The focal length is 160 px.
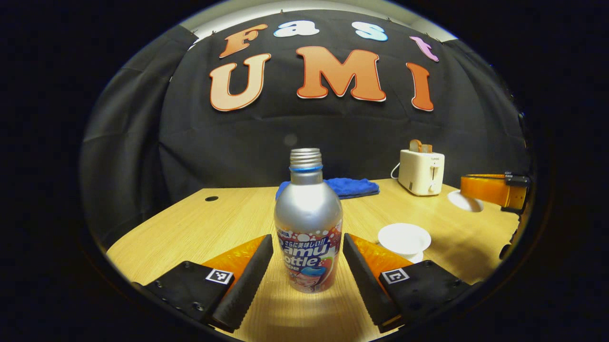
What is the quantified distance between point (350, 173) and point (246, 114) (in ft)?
1.57

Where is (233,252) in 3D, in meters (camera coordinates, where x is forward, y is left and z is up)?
(0.102, 0.060, -0.077)

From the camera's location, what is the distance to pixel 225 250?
20.8 centimetres

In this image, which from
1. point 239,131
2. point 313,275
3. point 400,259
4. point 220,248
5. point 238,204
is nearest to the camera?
point 400,259

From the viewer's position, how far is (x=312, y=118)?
50.6cm

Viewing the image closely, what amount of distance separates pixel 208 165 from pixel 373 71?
0.82 metres

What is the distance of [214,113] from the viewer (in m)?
0.49

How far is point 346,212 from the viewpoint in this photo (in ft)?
1.13

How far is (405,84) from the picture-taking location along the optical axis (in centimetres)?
48.4

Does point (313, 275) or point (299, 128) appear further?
point (299, 128)

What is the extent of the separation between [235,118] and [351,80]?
1.556 feet

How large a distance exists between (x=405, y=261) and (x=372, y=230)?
19.3cm

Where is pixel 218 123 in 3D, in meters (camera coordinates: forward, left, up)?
(0.497, 0.335, 0.221)

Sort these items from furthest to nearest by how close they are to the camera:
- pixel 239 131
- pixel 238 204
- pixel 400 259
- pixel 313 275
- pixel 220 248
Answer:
pixel 239 131, pixel 238 204, pixel 220 248, pixel 313 275, pixel 400 259

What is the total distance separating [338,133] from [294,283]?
1.720 ft

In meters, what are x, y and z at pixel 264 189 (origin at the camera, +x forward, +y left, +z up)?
(0.551, 0.148, -0.071)

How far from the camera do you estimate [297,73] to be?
1.492ft

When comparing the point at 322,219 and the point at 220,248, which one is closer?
the point at 322,219

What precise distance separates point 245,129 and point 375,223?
0.53 metres

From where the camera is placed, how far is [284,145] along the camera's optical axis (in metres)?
0.54

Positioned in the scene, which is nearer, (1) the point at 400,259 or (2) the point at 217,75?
(1) the point at 400,259

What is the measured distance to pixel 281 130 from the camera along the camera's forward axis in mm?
515

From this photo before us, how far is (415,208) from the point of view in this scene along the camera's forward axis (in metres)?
0.31
